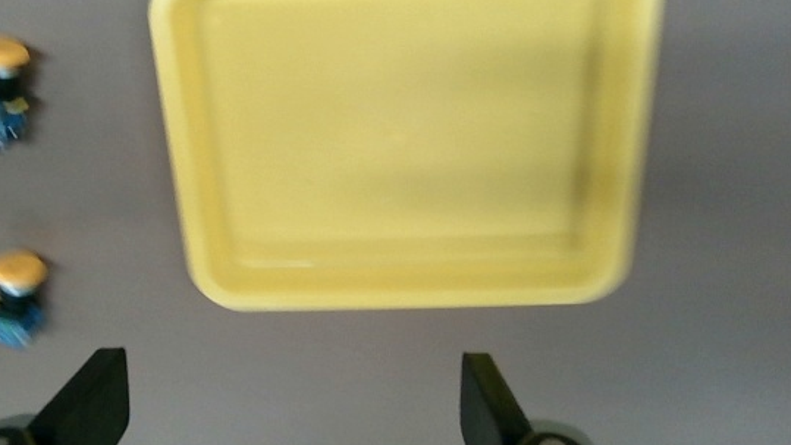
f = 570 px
Operator: If the image were cropped to keep only x >= width / 2, would the orange-yellow cap at (0,52) be cut out?
Robot: yes
Operator: Is the right half of the image free of the orange-yellow cap at (0,52)?
Robot: yes
